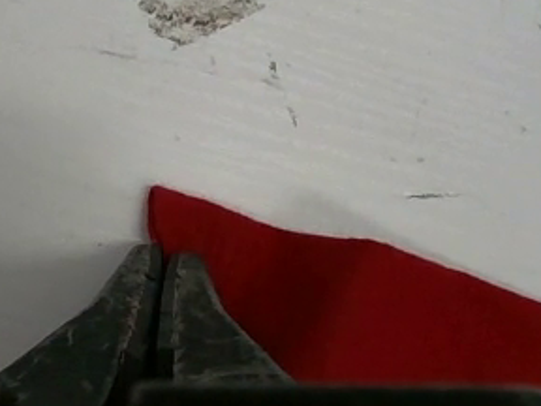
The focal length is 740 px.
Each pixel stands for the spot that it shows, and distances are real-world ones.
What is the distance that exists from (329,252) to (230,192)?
0.025m

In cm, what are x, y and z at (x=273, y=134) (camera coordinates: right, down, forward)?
(0.0, -1.5, 16.2)

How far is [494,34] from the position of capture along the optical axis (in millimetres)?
183

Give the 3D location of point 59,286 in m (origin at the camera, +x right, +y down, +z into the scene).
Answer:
(-0.042, 0.017, 0.145)

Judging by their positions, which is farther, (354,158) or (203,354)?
(354,158)

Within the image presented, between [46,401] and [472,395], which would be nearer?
[472,395]

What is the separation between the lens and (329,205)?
0.540 feet

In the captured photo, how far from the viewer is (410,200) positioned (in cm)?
17.1

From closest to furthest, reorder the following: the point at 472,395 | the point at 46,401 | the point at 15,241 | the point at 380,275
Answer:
the point at 472,395 → the point at 46,401 → the point at 15,241 → the point at 380,275

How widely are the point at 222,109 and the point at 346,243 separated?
4.0 cm

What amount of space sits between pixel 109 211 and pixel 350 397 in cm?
12.1

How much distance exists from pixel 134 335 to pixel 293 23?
0.308 ft

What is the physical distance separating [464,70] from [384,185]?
36 millimetres

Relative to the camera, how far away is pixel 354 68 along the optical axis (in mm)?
170

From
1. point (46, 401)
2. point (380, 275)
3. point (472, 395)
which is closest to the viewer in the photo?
point (472, 395)

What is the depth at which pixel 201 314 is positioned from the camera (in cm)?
10.6

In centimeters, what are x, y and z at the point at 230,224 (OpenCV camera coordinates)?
(-0.9, 0.4, 15.6)

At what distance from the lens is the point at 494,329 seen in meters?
0.172

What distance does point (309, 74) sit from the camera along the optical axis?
167 mm

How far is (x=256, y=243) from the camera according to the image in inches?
6.19

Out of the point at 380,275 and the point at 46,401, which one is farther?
the point at 380,275

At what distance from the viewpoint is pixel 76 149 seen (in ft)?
0.488

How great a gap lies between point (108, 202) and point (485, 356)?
3.55 inches
